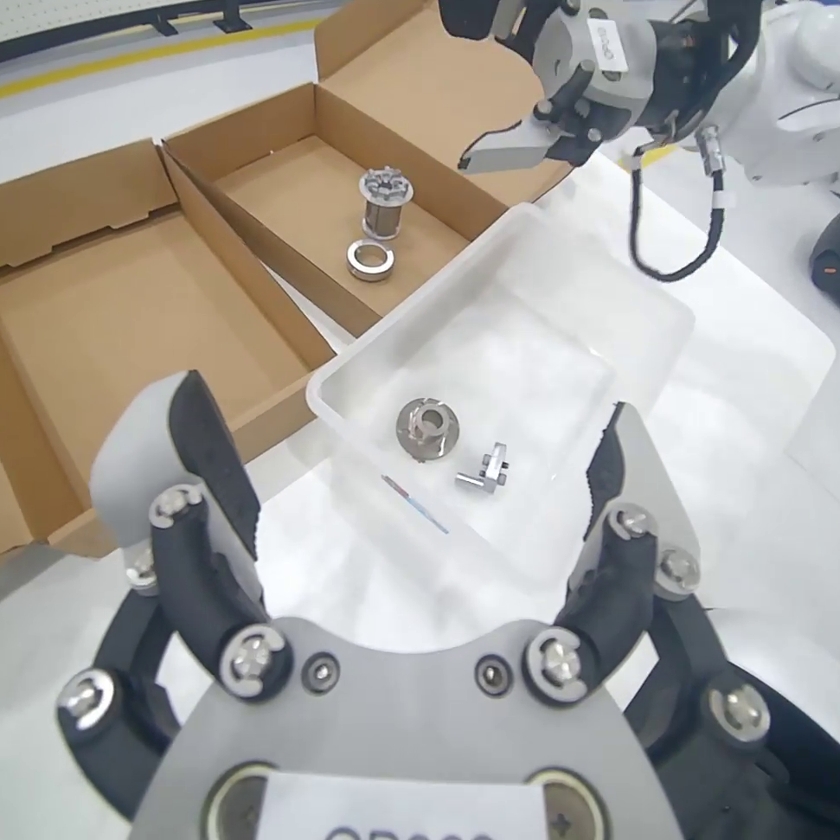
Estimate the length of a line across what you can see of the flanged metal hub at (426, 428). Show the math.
True span ≈ 5.2 cm
Edges: (400, 442), (454, 415)
Apparent span = √((454 - 400)² + (442 - 415)²) = 60 px
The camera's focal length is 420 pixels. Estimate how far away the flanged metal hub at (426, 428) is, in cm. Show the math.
Depth = focal length × true span / apparent span = 420 × 5.2 / 60 = 36.4 cm
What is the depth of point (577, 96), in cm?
21.8
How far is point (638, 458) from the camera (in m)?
0.10
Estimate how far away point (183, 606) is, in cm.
7.1
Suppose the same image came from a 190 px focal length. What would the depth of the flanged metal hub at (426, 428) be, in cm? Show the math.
Depth = focal length × true span / apparent span = 190 × 5.2 / 60 = 16.5 cm
